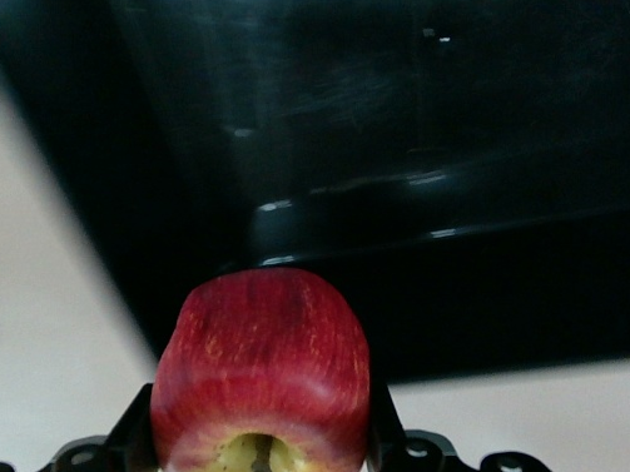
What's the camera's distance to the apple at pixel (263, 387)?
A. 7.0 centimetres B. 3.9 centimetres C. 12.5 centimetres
C.
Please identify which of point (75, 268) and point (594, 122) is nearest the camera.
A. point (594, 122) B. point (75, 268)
A.
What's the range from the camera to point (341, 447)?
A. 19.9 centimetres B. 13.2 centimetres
B.
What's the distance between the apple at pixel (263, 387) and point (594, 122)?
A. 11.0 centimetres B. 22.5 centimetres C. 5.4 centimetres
B.
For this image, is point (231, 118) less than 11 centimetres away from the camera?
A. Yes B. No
B.
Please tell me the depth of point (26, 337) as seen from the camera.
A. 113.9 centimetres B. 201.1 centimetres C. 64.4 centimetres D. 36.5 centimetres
D.
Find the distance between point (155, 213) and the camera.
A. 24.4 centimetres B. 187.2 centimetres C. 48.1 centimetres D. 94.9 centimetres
A.
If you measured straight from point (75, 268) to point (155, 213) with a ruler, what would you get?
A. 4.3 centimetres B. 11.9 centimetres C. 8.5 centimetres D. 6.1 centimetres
B.
